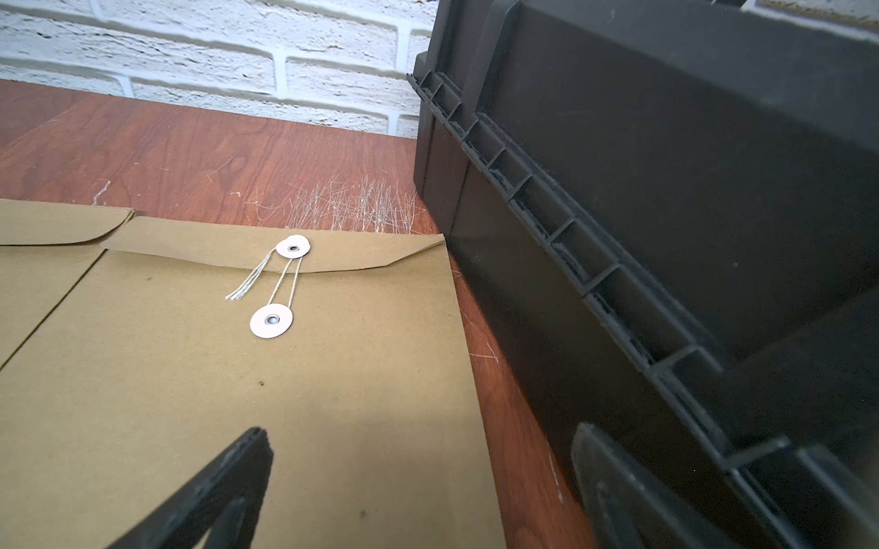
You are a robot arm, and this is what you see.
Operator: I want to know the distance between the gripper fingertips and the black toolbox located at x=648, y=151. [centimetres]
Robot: 11
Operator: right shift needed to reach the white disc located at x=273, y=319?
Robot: no
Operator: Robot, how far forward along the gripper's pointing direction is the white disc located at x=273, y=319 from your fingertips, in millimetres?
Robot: 90
